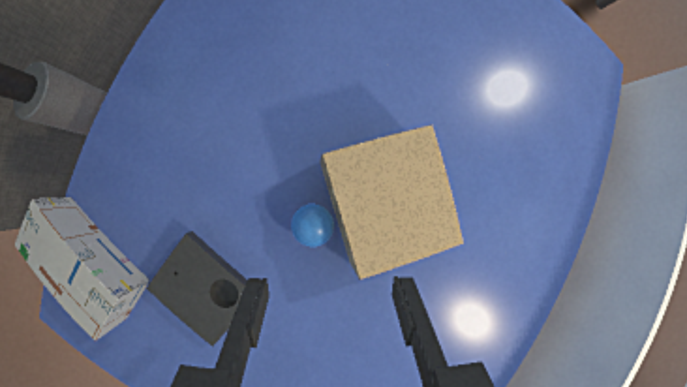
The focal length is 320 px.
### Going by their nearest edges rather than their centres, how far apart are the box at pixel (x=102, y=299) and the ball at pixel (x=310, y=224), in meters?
0.19 metres.

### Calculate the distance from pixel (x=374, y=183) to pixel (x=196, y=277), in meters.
0.21 metres.

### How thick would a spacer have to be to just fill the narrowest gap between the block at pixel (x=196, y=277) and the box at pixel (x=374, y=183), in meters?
0.11 metres.

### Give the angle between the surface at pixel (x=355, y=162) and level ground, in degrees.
0°.

